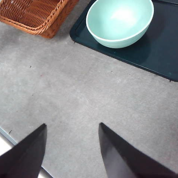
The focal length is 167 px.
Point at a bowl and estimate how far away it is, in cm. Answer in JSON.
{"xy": [119, 22], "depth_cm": 36.2}
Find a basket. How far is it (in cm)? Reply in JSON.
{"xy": [34, 15], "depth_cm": 45.9}
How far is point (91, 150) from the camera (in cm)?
29.3
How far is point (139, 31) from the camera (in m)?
0.276
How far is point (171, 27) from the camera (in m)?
0.323
